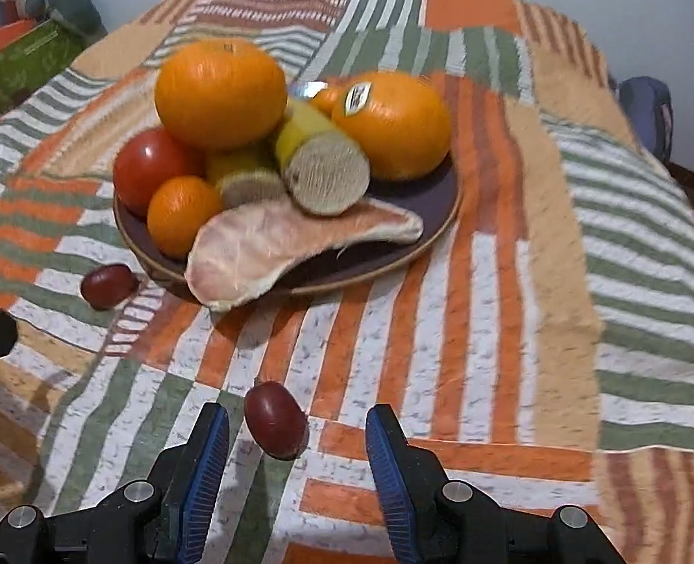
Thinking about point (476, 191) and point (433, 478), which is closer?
point (433, 478)

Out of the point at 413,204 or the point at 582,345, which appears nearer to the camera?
the point at 582,345

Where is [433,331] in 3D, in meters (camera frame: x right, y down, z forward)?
(0.038, 0.021, 0.170)

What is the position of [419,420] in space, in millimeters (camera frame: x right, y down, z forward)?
(29, 53, 149)

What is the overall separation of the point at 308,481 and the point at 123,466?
71mm

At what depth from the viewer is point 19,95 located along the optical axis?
79.7 cm

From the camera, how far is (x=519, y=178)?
224 millimetres

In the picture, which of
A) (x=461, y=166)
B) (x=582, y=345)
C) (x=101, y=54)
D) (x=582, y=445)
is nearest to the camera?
(x=582, y=445)

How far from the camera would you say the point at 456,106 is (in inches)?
11.03

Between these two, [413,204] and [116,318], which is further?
[413,204]

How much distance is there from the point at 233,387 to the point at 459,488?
0.104 metres

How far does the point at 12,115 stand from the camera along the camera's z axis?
27.8 cm

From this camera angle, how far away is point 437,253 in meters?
0.194

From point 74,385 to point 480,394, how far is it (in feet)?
0.570

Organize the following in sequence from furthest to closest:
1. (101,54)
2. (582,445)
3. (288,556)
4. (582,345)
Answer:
(101,54), (582,345), (582,445), (288,556)

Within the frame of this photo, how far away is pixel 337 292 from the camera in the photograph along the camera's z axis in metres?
0.170

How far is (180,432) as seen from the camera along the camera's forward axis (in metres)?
0.134

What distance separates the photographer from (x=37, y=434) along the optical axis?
12.5 centimetres

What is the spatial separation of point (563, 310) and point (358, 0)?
1.590 feet

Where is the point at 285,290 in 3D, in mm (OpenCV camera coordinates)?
(-24, 3, 157)

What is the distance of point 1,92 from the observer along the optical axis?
0.909 metres

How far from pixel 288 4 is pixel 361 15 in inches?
3.97

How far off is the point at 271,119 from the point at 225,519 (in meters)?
0.168
